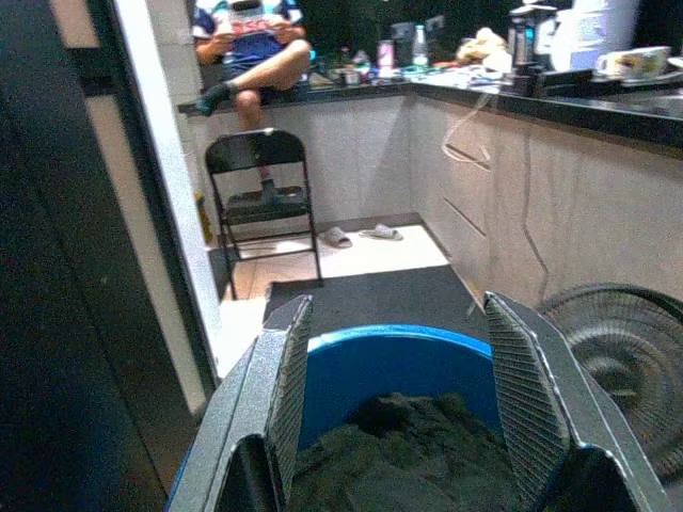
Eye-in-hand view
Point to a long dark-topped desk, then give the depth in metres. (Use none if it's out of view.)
(555, 101), 0.98 meters
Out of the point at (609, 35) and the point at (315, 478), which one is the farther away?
The point at (609, 35)
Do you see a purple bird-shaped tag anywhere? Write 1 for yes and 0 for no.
0
